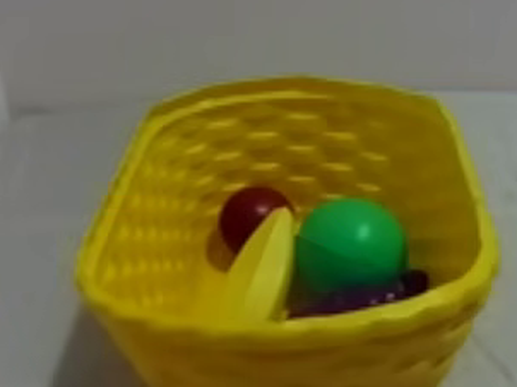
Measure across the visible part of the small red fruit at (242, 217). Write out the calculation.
Actual span ~ 4.4 cm
Edge pixels: (221, 236), (274, 190)
Span in pixels = sqrt((274 - 221)**2 + (236 - 190)**2) = 70 px
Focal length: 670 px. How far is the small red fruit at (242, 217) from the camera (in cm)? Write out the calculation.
Depth = focal length * actual span / span in pixels = 670 * 4.4 / 70 = 42.1 cm
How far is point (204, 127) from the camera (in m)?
0.413
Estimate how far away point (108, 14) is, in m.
0.596
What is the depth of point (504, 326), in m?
0.405
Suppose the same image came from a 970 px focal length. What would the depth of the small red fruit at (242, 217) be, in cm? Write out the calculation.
Depth = focal length * actual span / span in pixels = 970 * 4.4 / 70 = 61.0 cm
